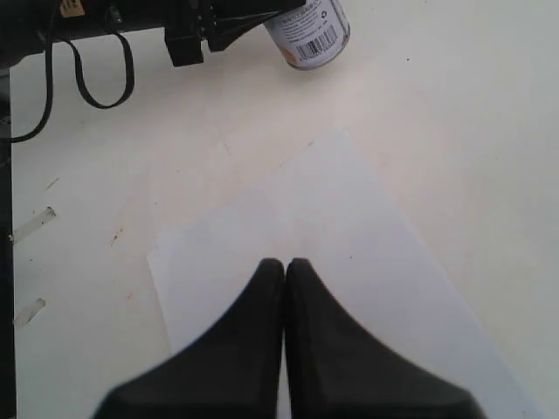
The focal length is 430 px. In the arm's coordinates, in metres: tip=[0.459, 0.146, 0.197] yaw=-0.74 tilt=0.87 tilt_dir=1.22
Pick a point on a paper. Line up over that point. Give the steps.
Paper: pixel (349, 219)
Where the gripper would land: (401, 359)
Error right in the image ≈ -0.032 m
Error up in the image ≈ 0.110 m
Image right, in the arm's axes = (cos(yaw), sin(yaw)) = (cos(-0.74), sin(-0.74)) = (0.738, -0.674)
Image up, in the arm's axes = (-sin(yaw), cos(yaw)) = (0.674, 0.738)
Move = error right × image right + error up × image up = -0.032 × (0.738, -0.674) + 0.110 × (0.674, 0.738) = (0.051, 0.103) m
New position = tip + move = (0.459, 0.146) + (0.051, 0.103) = (0.510, 0.249) m
Length of the move = √(0.051² + 0.103²) = 0.115 m
Already lined up (within 0.02 m)? 0.115 ≥ 0.02, so no
